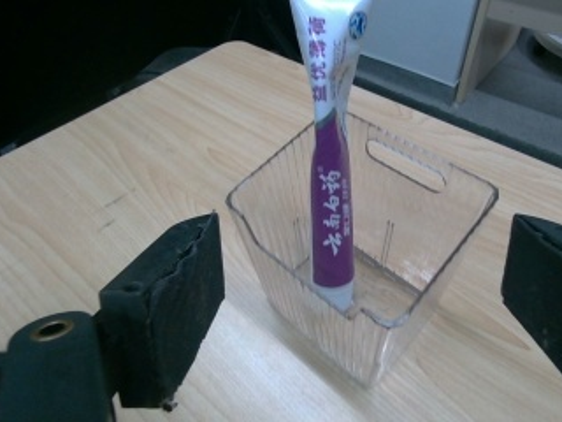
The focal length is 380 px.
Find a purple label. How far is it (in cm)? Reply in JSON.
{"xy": [331, 162], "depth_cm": 20.5}
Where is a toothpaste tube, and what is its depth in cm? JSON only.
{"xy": [331, 21], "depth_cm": 17.4}
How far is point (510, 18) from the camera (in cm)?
118.2
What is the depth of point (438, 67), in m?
1.414
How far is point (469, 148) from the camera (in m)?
0.382
